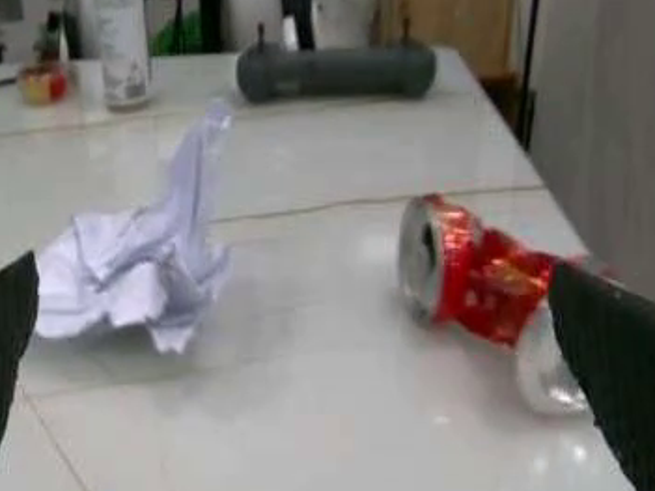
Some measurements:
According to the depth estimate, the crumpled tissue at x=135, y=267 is 34 centimeters from the camera.
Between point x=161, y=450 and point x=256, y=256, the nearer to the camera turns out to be point x=161, y=450.
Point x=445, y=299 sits 34 centimeters from the camera.
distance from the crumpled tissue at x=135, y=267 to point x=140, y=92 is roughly 36 centimeters
